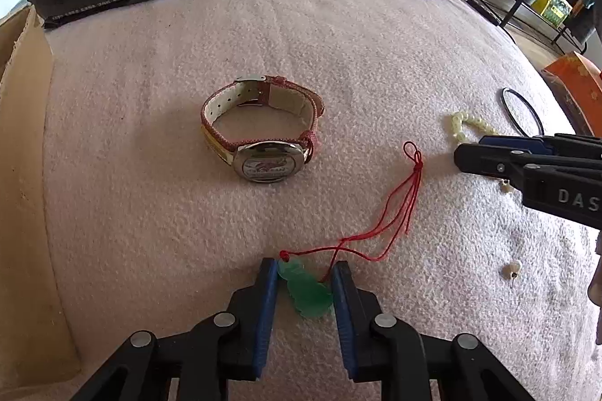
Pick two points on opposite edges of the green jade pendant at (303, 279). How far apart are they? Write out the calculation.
Physical size: about 2.9 cm
Edge pixels: (293, 258), (321, 317)
Size in pixels = sqrt((321 - 293)^2 + (317 - 258)^2) = 65 px
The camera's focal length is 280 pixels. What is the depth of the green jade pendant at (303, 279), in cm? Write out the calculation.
Distance from the camera = focal length * physical size / size in pixels = 280 * 2.9 / 65 = 12.5 cm
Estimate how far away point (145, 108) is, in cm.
13.8
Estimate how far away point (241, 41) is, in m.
0.172
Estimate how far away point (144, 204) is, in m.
0.118
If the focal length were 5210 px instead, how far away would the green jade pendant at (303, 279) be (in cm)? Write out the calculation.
Distance from the camera = focal length * physical size / size in pixels = 5210 * 2.9 / 65 = 232.4 cm
